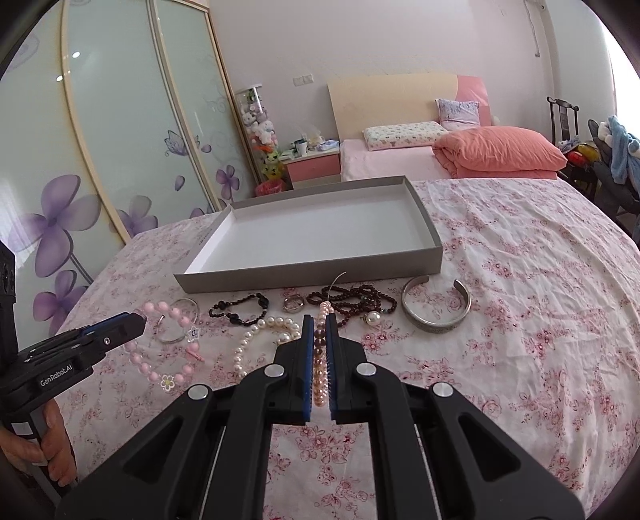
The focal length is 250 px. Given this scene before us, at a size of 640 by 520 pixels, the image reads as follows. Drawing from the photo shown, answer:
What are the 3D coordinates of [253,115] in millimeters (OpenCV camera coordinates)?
(-561, -1229, 1785)

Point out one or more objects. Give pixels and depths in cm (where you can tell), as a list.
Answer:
- white pearl bracelet (260, 340)
- pink bead bracelet (160, 344)
- black bead bracelet (240, 310)
- silver cuff (436, 304): 20.8 cm
- pink pearl bracelet (320, 360)
- ring (294, 303)

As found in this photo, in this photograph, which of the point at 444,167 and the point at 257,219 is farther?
the point at 444,167

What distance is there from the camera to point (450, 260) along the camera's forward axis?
0.25 metres

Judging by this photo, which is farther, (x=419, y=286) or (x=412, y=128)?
(x=412, y=128)

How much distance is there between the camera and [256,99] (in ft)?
5.62

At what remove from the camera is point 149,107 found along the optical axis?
95.7 centimetres

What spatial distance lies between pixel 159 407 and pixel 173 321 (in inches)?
4.74

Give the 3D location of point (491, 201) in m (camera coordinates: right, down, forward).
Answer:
(0.279, -0.094, 0.321)

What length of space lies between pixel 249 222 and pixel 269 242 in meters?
0.10

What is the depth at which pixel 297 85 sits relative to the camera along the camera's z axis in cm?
177.9

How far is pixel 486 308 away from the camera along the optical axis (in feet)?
0.61

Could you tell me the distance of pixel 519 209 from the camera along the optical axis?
0.29 m

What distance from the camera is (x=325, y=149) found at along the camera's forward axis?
1875 mm

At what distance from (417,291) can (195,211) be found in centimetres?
153.8

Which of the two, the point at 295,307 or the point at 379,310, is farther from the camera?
the point at 295,307

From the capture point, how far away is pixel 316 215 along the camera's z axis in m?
0.39

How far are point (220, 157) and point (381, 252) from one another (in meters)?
1.83
